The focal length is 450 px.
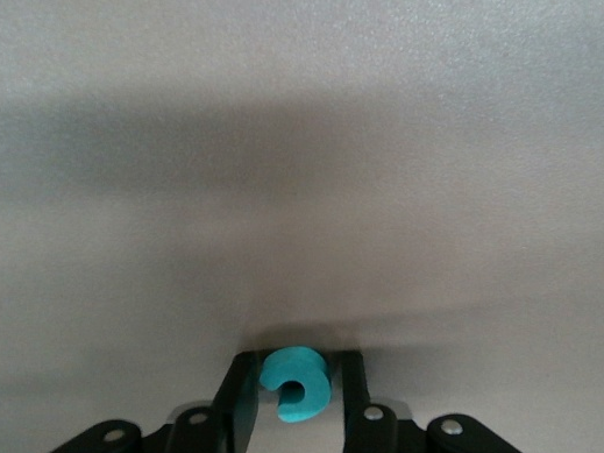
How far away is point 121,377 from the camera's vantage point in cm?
16.3

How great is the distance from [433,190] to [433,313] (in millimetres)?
43

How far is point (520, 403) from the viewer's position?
16.2 centimetres

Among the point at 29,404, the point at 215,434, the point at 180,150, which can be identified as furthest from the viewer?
the point at 29,404

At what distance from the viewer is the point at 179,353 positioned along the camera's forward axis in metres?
0.16

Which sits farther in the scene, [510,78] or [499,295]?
[499,295]

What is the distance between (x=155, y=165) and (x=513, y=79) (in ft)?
0.36

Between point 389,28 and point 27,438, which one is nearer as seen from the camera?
point 389,28

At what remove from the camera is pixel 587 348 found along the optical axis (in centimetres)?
15.4

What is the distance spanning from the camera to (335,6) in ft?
0.40

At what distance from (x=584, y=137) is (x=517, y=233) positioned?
0.115 feet

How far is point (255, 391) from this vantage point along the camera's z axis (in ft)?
0.52

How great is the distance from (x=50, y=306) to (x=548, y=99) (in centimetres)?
17.0

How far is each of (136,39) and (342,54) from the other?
57mm

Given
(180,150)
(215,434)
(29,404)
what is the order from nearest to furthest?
(215,434)
(180,150)
(29,404)

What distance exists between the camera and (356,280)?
148 millimetres

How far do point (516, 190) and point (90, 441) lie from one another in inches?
5.28

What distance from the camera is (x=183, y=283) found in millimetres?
150

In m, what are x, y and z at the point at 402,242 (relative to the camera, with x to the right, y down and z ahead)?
(0.032, 0.005, 0.143)

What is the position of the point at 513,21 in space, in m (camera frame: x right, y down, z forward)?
(0.059, -0.057, 0.120)

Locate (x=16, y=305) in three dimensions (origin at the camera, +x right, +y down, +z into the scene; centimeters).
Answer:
(-9.4, 2.6, 15.5)

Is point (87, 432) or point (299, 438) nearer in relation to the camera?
point (87, 432)

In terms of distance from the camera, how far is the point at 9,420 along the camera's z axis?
17.0 centimetres
